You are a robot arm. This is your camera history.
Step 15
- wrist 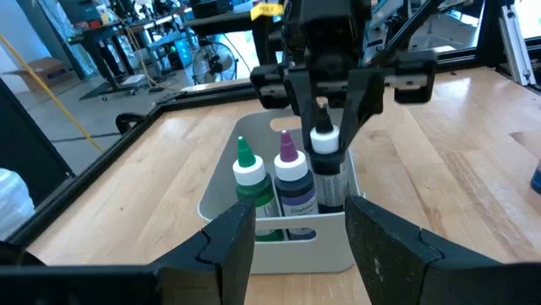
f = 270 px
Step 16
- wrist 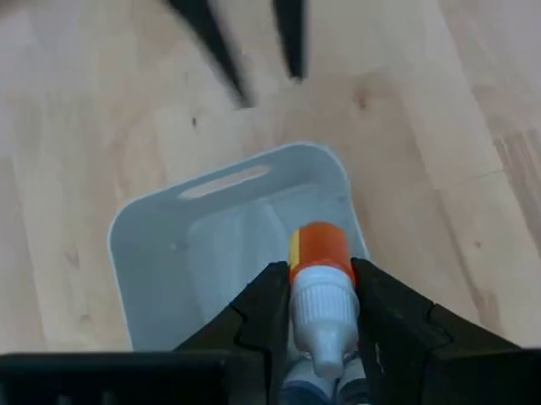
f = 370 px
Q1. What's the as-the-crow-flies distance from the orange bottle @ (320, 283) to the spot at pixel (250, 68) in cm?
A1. ~23.7 cm

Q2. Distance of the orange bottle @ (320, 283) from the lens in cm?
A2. 8.2 cm, roughly.

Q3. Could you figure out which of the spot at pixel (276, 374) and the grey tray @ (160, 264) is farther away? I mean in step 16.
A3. The grey tray @ (160, 264) is the farther one.

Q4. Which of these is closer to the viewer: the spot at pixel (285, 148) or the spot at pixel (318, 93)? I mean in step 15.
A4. Looks like the spot at pixel (285, 148).

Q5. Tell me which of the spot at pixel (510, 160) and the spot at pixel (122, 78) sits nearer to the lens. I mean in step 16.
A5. The spot at pixel (510, 160) is nearer.

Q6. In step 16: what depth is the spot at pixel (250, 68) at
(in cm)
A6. Maybe 28.4 cm.

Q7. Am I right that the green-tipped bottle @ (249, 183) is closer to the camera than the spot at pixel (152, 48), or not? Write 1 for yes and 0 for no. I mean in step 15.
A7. 1

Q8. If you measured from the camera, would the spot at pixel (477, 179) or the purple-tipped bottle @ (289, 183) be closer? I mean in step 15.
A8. I'd say the purple-tipped bottle @ (289, 183).

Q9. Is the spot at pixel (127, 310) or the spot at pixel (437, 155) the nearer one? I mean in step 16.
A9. The spot at pixel (127, 310) is closer to the camera.

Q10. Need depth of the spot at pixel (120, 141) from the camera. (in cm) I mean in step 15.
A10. The depth is 55.7 cm.

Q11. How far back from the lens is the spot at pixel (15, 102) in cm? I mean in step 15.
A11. 191.8 cm, roughly.

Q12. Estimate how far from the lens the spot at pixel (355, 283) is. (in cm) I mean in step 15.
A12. It's 23.2 cm away.

